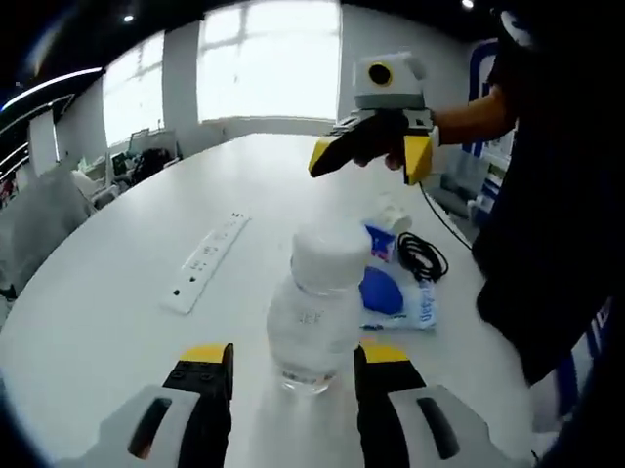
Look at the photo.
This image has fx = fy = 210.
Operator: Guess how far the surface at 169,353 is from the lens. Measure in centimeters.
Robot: 19.5 centimeters
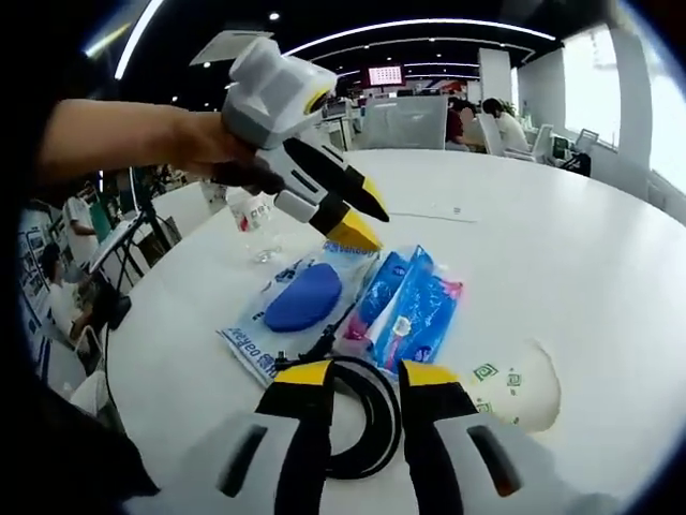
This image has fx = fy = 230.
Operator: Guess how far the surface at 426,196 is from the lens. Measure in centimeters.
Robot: 55.2 centimeters
